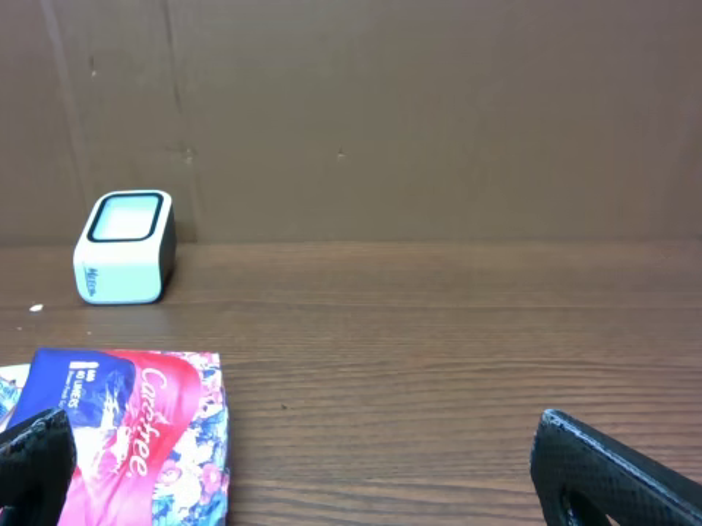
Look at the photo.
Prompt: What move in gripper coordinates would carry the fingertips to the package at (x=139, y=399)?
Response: 93 millimetres to the left / 115 millimetres down / 142 millimetres forward

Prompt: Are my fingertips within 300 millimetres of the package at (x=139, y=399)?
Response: yep

